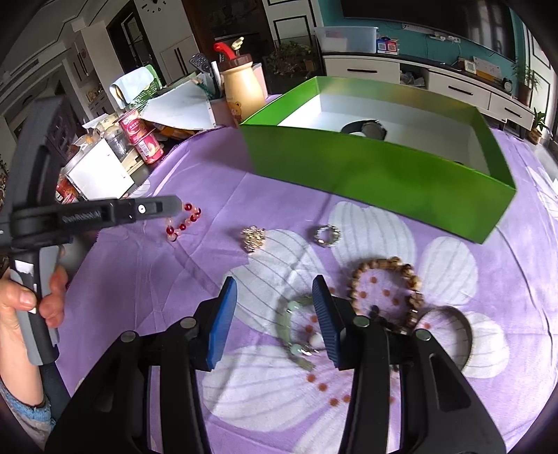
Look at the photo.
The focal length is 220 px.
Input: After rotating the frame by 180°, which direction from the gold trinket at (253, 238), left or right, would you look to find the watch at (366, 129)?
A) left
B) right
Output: A
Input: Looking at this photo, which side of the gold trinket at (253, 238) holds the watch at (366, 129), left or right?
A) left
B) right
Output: B
